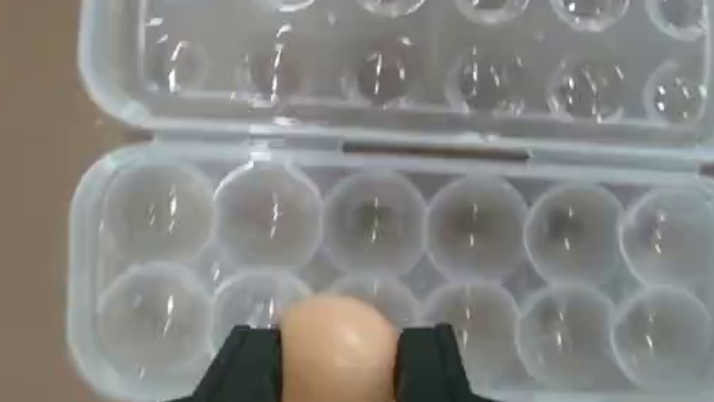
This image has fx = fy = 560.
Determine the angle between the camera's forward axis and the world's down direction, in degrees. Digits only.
9
